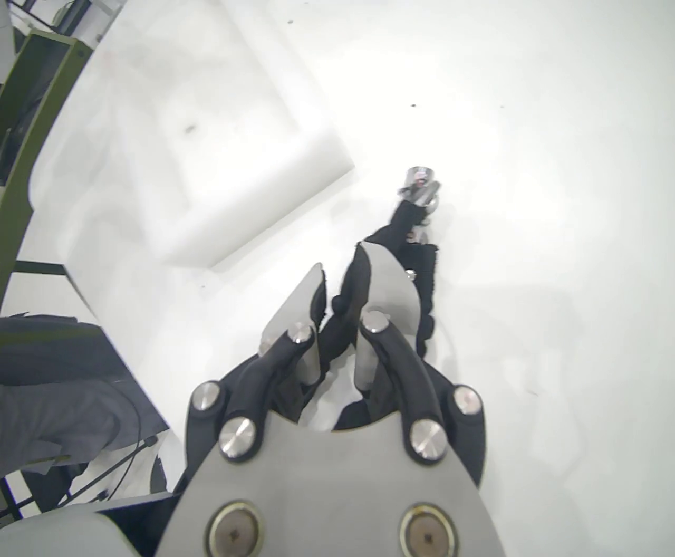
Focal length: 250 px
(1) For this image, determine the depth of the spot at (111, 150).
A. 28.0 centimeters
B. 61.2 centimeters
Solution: A
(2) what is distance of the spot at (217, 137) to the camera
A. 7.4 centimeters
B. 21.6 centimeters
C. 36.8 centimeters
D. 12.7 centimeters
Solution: B
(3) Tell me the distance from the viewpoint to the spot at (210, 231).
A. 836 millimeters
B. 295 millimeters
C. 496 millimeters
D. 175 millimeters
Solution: D
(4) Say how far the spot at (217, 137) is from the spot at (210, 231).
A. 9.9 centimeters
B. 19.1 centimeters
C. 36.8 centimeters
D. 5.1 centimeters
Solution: A
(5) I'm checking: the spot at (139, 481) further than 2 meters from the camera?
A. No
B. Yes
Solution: A
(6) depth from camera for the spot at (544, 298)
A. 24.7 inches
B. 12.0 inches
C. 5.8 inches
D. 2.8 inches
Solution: C
